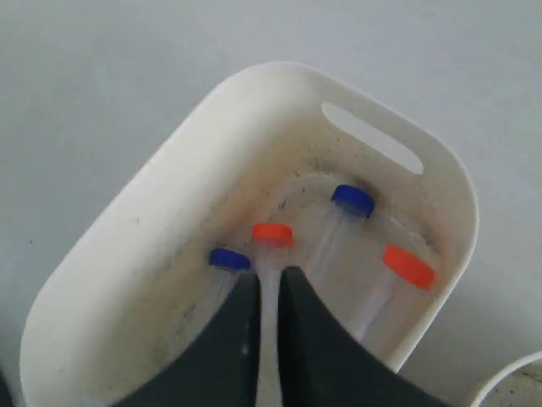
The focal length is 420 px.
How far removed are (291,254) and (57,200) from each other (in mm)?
264

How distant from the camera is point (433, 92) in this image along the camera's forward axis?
14.22 inches

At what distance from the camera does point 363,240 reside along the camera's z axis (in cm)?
34.1

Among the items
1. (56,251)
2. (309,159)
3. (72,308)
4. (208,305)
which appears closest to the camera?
(208,305)

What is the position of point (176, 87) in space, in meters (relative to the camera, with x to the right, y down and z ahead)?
(-0.100, -0.123, 0.446)

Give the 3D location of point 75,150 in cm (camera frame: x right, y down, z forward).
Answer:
(-21.3, -5.8, 46.2)

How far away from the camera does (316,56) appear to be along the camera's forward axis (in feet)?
1.341

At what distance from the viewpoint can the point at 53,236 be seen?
1.433ft

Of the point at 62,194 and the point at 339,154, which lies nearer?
the point at 339,154

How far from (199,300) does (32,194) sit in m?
0.440

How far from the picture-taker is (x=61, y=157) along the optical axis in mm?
466

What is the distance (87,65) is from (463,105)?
41.4 cm

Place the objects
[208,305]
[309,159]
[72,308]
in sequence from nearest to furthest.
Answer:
[208,305], [72,308], [309,159]

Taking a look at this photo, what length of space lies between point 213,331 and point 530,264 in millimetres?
288

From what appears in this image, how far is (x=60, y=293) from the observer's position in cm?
25.3

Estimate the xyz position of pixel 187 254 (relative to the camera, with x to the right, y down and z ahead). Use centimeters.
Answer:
(-6.3, 3.8, 32.1)

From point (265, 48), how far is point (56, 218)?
27.9 centimetres

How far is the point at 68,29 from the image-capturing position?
53.0 cm

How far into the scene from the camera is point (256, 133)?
288 millimetres

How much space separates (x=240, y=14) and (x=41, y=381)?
381 mm

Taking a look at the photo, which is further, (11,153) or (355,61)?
(11,153)

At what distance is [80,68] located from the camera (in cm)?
50.1
